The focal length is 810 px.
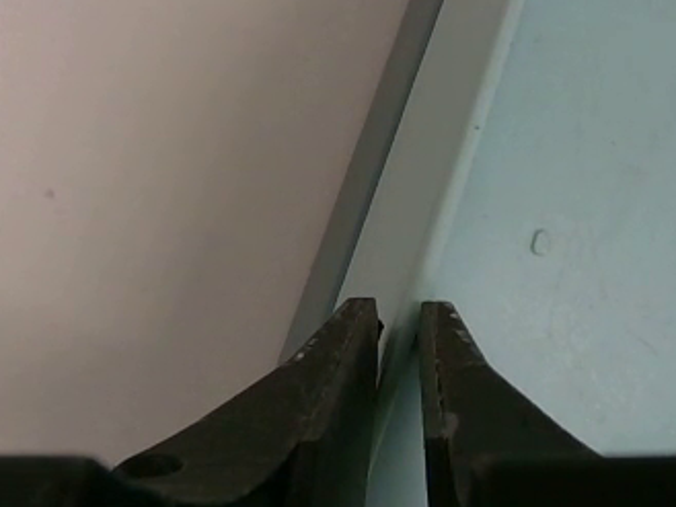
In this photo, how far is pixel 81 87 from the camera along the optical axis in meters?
0.309

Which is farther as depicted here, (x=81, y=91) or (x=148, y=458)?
(x=81, y=91)

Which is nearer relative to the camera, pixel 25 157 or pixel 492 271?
pixel 492 271

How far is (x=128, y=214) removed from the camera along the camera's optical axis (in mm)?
307

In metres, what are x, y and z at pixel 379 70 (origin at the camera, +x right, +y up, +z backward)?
(0.017, 0.075, -0.329)

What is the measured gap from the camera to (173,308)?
30.6 centimetres

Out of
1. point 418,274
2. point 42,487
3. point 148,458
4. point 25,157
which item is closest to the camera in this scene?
point 42,487

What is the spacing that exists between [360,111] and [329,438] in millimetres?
249

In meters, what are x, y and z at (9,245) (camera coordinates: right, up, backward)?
(-0.115, 0.003, -0.300)

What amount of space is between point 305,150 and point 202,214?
4.7cm

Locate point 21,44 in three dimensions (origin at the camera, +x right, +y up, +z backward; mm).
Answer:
(-115, 77, -308)

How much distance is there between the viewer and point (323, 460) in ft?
0.274

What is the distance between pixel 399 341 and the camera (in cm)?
15.0

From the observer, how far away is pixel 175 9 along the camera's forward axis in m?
0.318

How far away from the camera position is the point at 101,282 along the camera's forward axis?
0.304m

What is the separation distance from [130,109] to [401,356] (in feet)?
0.652

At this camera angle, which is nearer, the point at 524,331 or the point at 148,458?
the point at 148,458

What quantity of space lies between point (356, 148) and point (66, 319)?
12.4 cm

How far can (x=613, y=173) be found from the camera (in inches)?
6.38

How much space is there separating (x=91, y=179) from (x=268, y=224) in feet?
0.216

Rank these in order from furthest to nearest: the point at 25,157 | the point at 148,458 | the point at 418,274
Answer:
1. the point at 25,157
2. the point at 418,274
3. the point at 148,458

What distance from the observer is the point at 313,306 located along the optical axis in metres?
0.303
